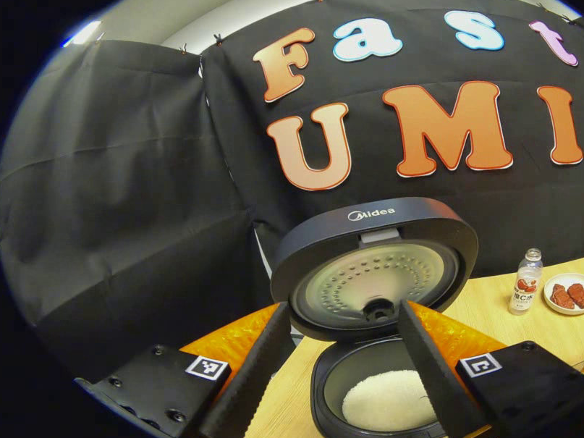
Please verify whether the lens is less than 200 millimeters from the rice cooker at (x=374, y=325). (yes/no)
no
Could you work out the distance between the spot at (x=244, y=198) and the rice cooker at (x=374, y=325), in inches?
approx. 33.4 inches
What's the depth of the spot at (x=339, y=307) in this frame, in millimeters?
approx. 290 millimeters
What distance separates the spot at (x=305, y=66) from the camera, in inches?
approx. 26.5 inches
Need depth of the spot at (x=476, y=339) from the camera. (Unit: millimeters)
approx. 69 millimeters
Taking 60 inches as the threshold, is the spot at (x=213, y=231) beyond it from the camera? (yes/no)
no
